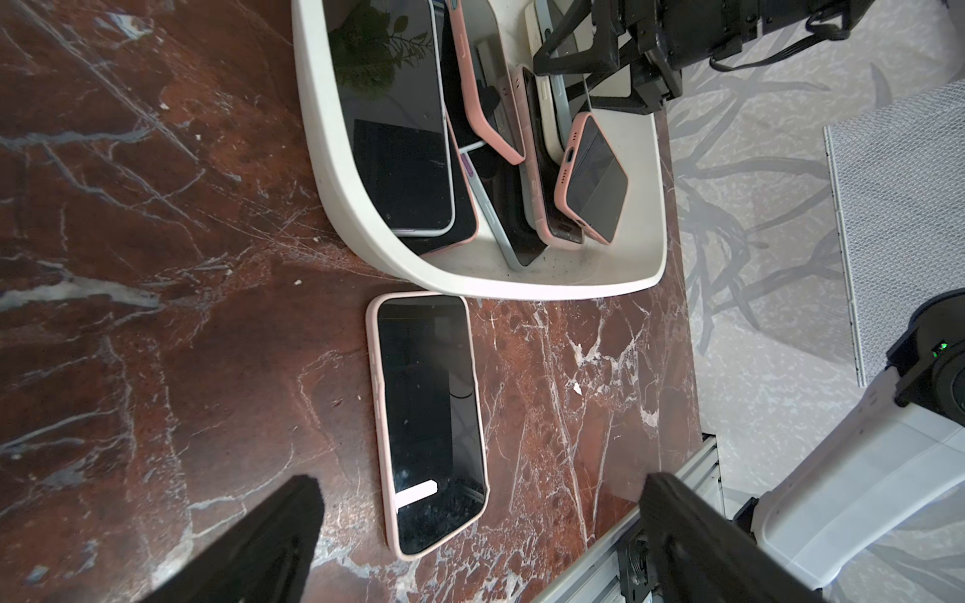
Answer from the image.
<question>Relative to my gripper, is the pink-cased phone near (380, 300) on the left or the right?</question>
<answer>Left.</answer>
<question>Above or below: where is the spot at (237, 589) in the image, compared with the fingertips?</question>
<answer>Below.</answer>
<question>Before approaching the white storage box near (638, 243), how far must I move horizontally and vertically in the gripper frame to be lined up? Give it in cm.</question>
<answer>Right: 17.2 cm; down: 2.7 cm.</answer>
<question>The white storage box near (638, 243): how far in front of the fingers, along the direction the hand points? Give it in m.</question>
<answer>About 0.291 m.</answer>
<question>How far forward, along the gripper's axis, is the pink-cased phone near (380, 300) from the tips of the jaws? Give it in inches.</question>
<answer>About 4.7 in.</answer>
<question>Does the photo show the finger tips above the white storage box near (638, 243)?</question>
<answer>No.</answer>
